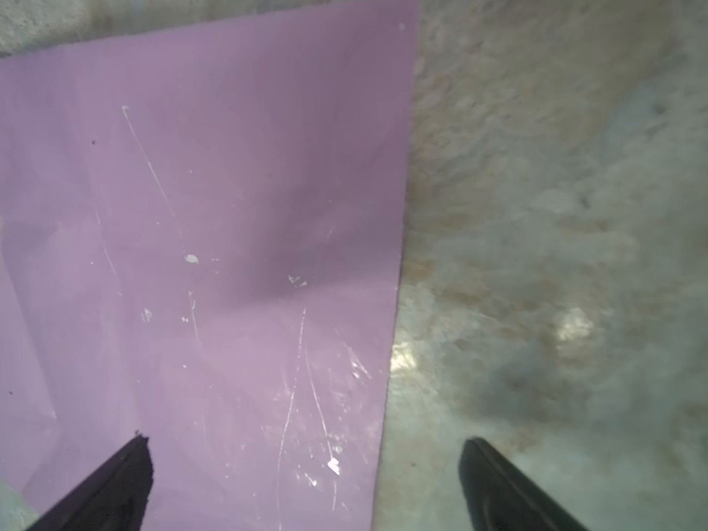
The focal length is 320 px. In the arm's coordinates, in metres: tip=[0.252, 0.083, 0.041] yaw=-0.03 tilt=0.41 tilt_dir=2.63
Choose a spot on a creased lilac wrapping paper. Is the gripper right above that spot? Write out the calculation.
Creased lilac wrapping paper: pixel (138, 203)
Where the gripper would land: (344, 389)
Gap right in the picture ~ -0.089 m
Gap up in the picture ~ 0.063 m
Picture right, in the arm's axes = (cos(yaw), sin(yaw)) = (cos(-0.03), sin(-0.03)) = (1.000, -0.030)
Picture up, in the arm's axes = (-sin(yaw), cos(yaw)) = (0.030, 1.000)
Move = gap right * picture right + gap up * picture up = -0.089 * (1.000, -0.030) + 0.063 * (0.030, 1.000) = (-0.087, 0.066) m
Target = tip + move = (0.252, 0.083) + (-0.087, 0.066) = (0.165, 0.149) m
Length of the move = sqrt((-0.087)**2 + 0.066**2) = 0.109 m
Lined up (within 0.02 m)? 0.109 >= 0.02, so no
